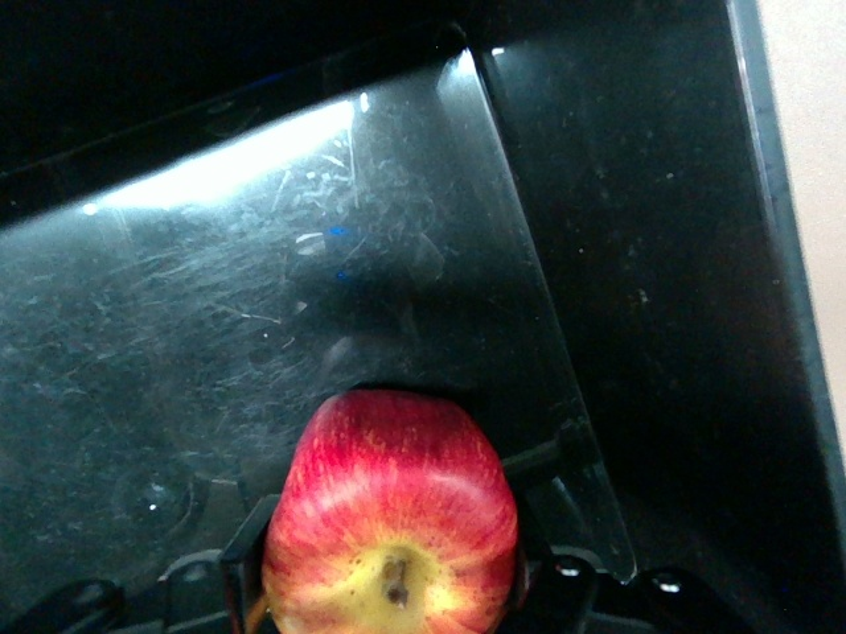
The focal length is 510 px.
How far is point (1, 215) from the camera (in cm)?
15.0
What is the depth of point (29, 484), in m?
0.166
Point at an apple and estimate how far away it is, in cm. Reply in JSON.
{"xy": [391, 531], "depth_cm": 11.5}
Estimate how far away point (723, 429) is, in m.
0.108
